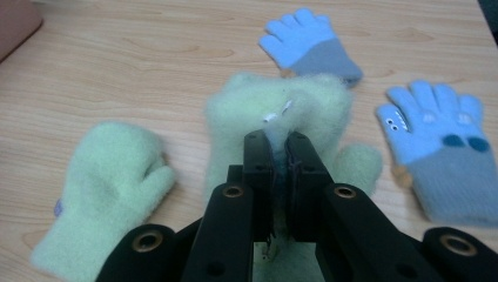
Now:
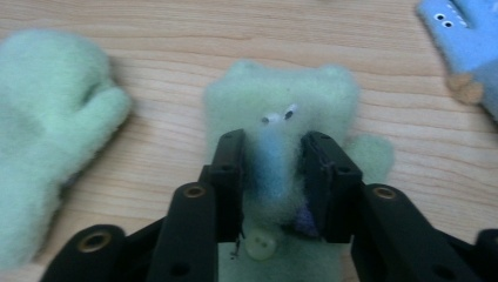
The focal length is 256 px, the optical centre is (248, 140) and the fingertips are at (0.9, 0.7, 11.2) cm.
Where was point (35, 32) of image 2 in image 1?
[115, 125]
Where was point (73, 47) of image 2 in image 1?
[140, 137]
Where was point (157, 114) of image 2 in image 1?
[192, 182]
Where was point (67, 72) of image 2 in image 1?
[137, 155]
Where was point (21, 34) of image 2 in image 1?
[106, 125]
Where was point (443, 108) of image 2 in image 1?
[387, 189]
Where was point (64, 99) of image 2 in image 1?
[133, 173]
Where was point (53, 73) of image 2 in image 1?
[128, 155]
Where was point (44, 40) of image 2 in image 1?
[122, 132]
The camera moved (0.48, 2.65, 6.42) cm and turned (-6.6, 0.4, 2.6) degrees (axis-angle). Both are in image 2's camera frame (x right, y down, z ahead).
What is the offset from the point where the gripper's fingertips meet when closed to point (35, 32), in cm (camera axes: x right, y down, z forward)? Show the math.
Match in image 1: (115, 125)
Lens distortion: small
With the camera's turn undone = (115, 125) rotated by (6.6, -0.4, -2.6) degrees = (110, 101)
Shift in x = 110 − 35 = 75 px
Pixels from centre = 110 − 248 = -138 px
Depth = (focal length × move right − pixels from centre × move ahead) / shift = (256 × 0.48 − (-138) × 6.42) / 75 = (122.88 − (-885.96)) / 75 = 1008.84 / 75 = 13.5 cm
Right of the camera = (x − centre x) × depth / focal length = (35 − 248) × 13.5 / 256 = -11.2 cm
Down from the camera = (y − centre y) × depth / focal length = (32 − 140) × 13.5 / 256 = -5.7 cm
Offset = (right, down, depth) − fingertips = (-11.2, -5.7, 13.5) − (0.9, 0.7, 11.2) = (-12.1, -6.4, 2.3) cm
Between the fingers? no
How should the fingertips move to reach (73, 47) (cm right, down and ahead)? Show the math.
Match in image 1: (140, 137)
Lens distortion: small
With the camera's turn undone = (140, 137) rotated by (6.6, -0.4, -2.6) degrees = (136, 112)
Shift in y = 112 − 47 = 65 px
Pixels from centre = 112 − 140 = -28 px
Depth = (focal length × move down − pixels from centre × move ahead) / shift = (256 × 2.65 − (-28) × 6.42) / 65 = (678.4 − (-179.76)) / 65 = 858.16 / 65 = 13.2 cm
Right of the camera = (x − centre x) × depth / focal length = (73 − 248) × 13.2 / 256 = -9.0 cm
Down from the camera = (y − centre y) × depth / focal length = (47 − 140) × 13.2 / 256 = -4.8 cm
Offset = (right, down, depth) − fingertips = (-9.0, -4.8, 13.2) − (0.9, 0.7, 11.2) = (-9.9, -5.5, 2.0) cm
Between the fingers? no
